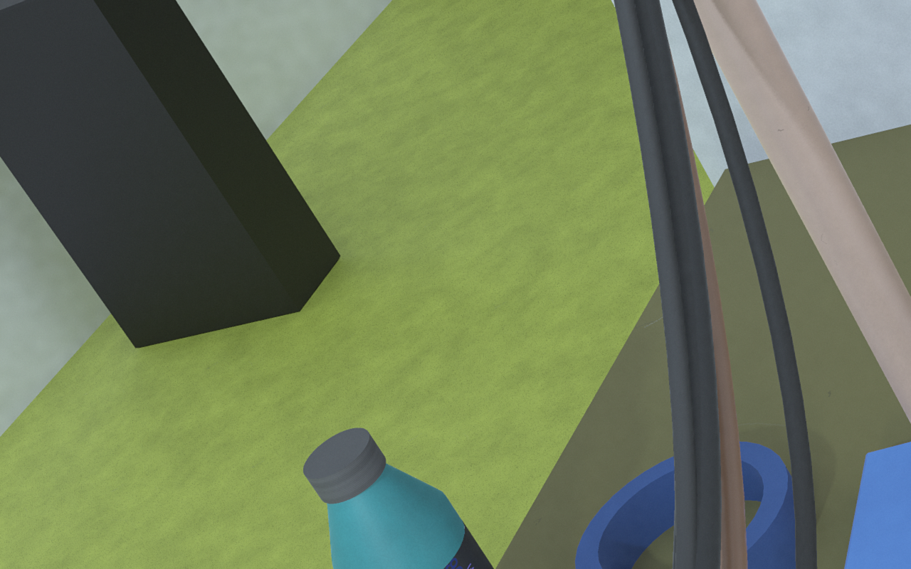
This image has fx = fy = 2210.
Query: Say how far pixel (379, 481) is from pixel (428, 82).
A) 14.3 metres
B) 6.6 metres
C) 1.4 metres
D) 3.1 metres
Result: D
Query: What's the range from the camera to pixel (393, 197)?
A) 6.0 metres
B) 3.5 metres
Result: B
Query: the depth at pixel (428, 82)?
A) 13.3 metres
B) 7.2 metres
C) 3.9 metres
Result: C
